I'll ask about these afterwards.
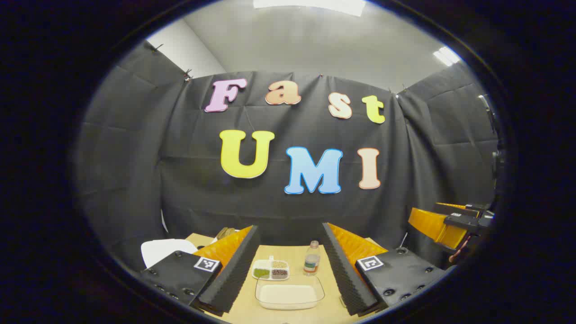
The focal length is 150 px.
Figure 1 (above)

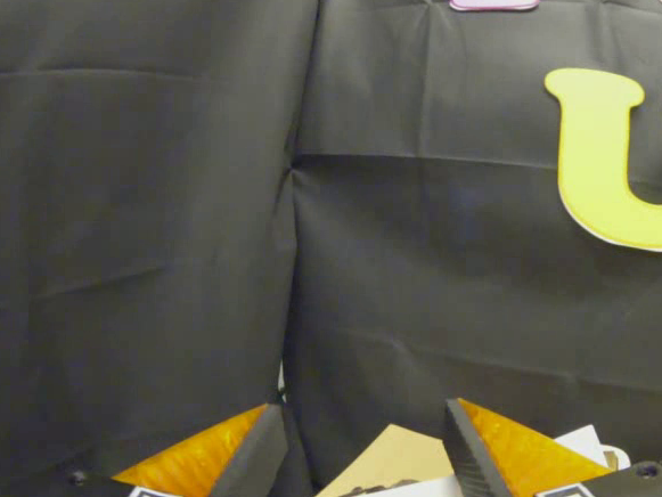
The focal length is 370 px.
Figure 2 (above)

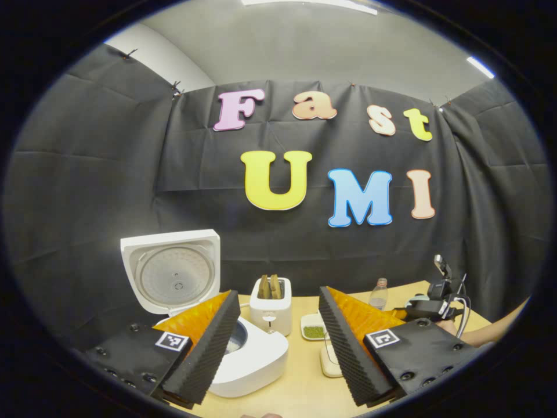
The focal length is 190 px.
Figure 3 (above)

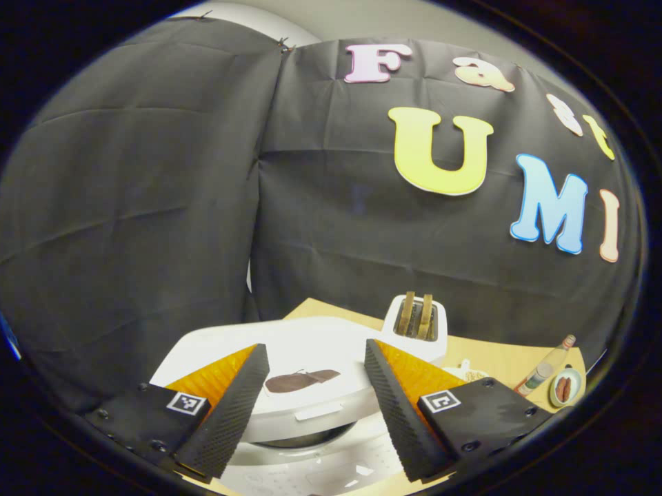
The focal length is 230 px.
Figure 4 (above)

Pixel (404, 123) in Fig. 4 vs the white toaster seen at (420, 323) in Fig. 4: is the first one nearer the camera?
nope
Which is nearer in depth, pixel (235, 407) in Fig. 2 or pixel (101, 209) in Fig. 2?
Pixel (101, 209) in Fig. 2 is closer.
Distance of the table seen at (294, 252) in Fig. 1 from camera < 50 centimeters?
nope
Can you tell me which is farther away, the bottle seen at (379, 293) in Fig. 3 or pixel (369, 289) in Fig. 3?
Pixel (369, 289) in Fig. 3 is further.
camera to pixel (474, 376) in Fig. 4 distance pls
It's 41.7 centimeters away.
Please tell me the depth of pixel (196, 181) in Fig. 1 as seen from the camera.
Somewhere near 86.9 centimeters.
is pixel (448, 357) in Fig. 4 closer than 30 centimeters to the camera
nope
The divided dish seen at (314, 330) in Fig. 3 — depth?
55.7 centimeters or so.
